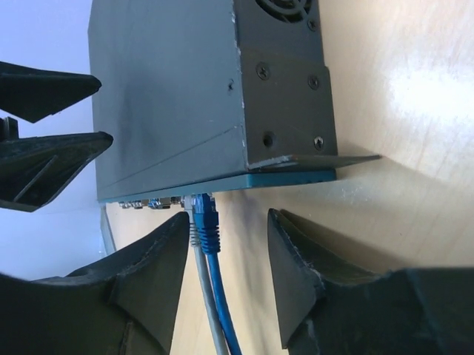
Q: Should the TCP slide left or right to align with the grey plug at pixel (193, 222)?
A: Left
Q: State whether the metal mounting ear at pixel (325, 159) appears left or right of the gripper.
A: Right
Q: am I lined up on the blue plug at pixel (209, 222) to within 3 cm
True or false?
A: True
